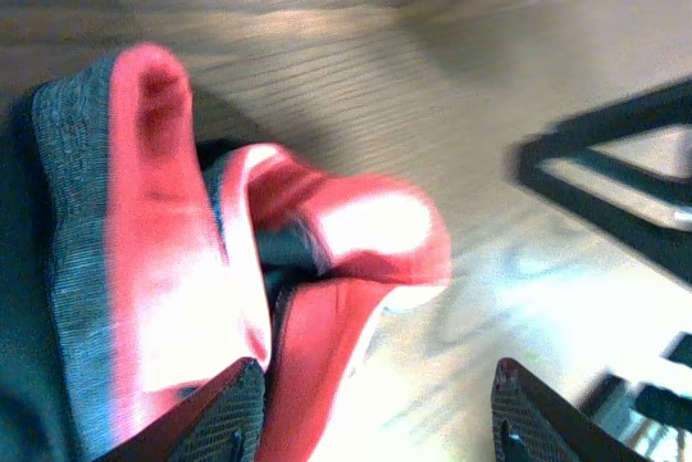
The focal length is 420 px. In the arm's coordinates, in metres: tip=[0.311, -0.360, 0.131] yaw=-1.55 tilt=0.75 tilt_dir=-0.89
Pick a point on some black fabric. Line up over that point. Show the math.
Black fabric: at (16, 427)
Going straight down, the gripper lands at: (243, 313)
Gap right in the image ≈ -0.074 m
Gap up in the image ≈ -0.048 m
Image right, in the arm's axes = (cos(yaw), sin(yaw)) = (cos(-1.55), sin(-1.55)) = (0.021, -1.000)
Image up, in the arm's axes = (-sin(yaw), cos(yaw)) = (1.000, 0.021)
Move = gap right · image right + gap up · image up = -0.074 · (0.021, -1.000) + (-0.048) · (1.000, 0.021) = (-0.050, 0.073) m
Goal = tip + move = (0.311, -0.360) + (-0.050, 0.073) = (0.261, -0.287) m
Distance to move = √((-0.050)² + 0.073²) = 0.088 m
Lined up already (within 0.02 m)? 0.088 ≥ 0.02, so no
